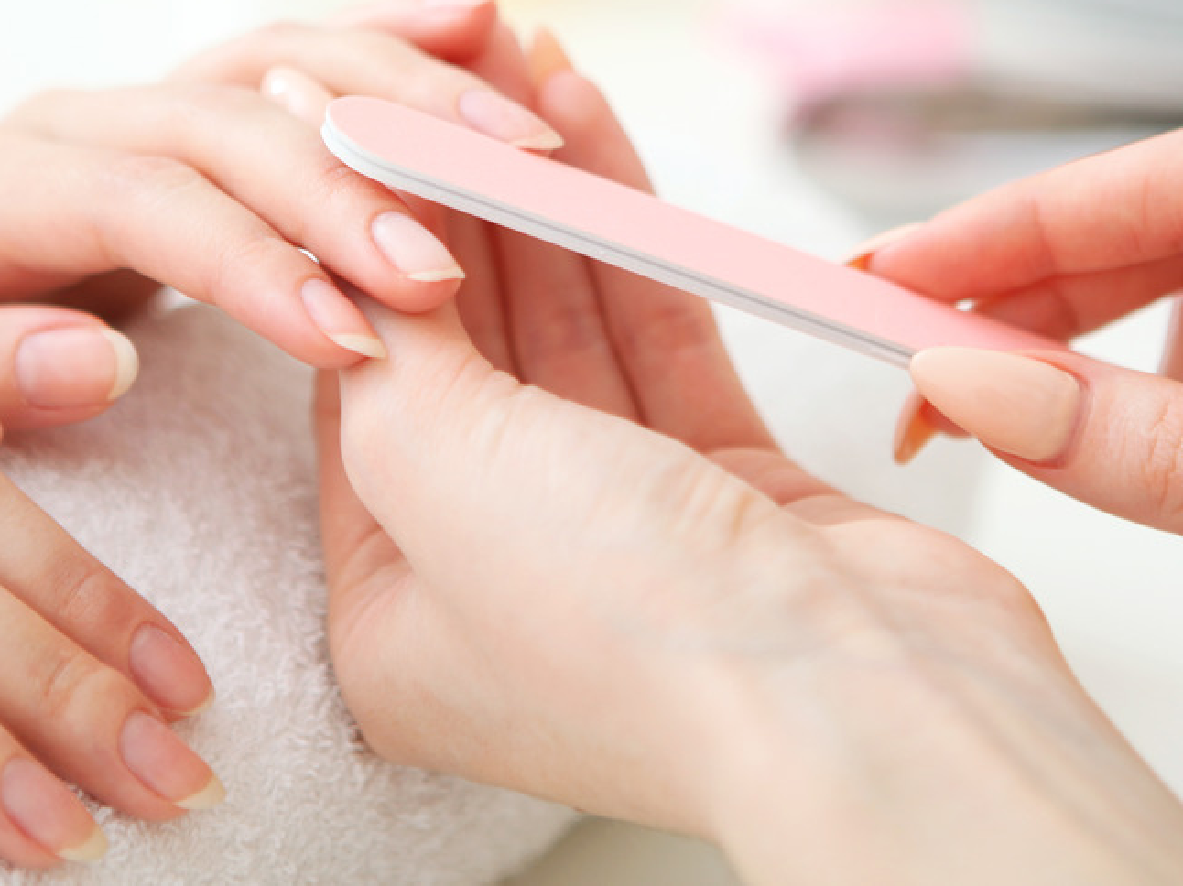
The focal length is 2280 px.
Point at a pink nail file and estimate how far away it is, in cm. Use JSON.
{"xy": [649, 235], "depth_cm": 34.0}
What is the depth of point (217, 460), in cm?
38.7
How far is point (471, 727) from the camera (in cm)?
33.7
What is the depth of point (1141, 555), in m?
0.469
